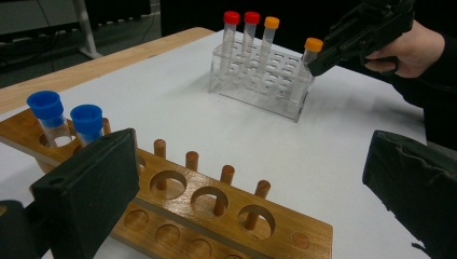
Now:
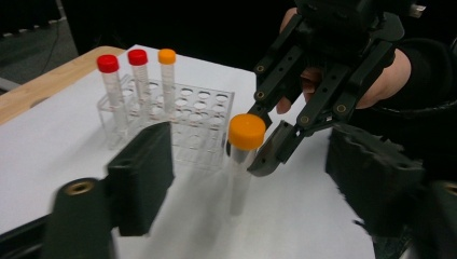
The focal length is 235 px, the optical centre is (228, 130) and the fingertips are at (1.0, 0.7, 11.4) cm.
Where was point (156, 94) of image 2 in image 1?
[255, 53]
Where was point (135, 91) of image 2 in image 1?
[238, 48]
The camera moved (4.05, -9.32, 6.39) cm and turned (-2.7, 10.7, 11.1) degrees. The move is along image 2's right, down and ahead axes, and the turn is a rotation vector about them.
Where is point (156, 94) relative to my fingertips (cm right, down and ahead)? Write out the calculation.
In image 1: (255, 53)
Lens distortion: small
Without the rotation = (255, 53) rotated by (2.7, -10.7, -11.1) degrees = (195, 41)
Shift in y = 41 − 94 = -53 px
Pixels from centre = 41 − 130 = -89 px
Depth = (focal length × move down − pixels from centre × move ahead) / shift = (235 × (-9.32) − (-89) × 6.39) / (-53) = (-2190.2 − (-568.71)) / (-53) = -1621.49 / (-53) = 30.6 cm
Right of the camera = (x − centre x) × depth / focal length = (156 − 228) × 30.6 / 235 = -9.4 cm
Down from the camera = (y − centre y) × depth / focal length = (94 − 130) × 30.6 / 235 = -4.7 cm
Offset = (right, down, depth) − fingertips = (-9.4, -4.7, 30.6) − (1.0, 0.7, 11.4) = (-10.4, -5.4, 19.2) cm
Is that point where the fingertips would close? no
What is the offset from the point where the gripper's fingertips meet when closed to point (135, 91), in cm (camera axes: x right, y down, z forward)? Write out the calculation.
In image 1: (238, 48)
Lens distortion: small
Without the rotation = (238, 48) rotated by (2.7, -10.7, -11.1) degrees = (176, 38)
Shift in y = 38 − 91 = -53 px
Pixels from centre = 38 − 130 = -92 px
Depth = (focal length × move down − pixels from centre × move ahead) / shift = (235 × (-9.32) − (-92) × 6.39) / (-53) = (-2190.2 − (-587.88)) / (-53) = -1602.32 / (-53) = 30.2 cm
Right of the camera = (x − centre x) × depth / focal length = (135 − 228) × 30.2 / 235 = -12.0 cm
Down from the camera = (y − centre y) × depth / focal length = (91 − 130) × 30.2 / 235 = -5.0 cm
Offset = (right, down, depth) − fingertips = (-12.0, -5.0, 30.2) − (1.0, 0.7, 11.4) = (-13.0, -5.7, 18.8) cm
Is that point where the fingertips would close? no
